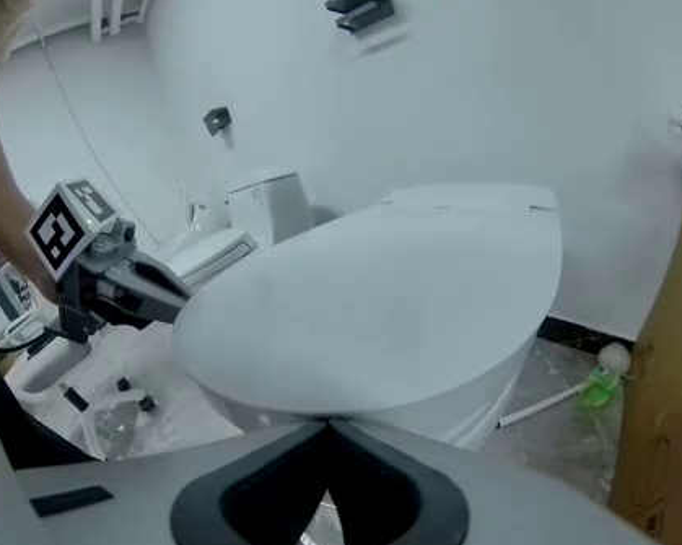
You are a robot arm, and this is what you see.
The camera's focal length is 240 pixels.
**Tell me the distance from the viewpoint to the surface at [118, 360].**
approx. 1.148 meters

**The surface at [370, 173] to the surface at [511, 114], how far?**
approx. 0.510 meters

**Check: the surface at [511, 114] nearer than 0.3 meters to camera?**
nope

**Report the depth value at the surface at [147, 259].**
approx. 0.246 meters

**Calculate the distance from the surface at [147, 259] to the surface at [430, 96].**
approx. 0.795 meters

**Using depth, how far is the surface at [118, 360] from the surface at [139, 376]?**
approx. 0.391 meters

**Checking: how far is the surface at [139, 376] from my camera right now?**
approx. 0.978 meters

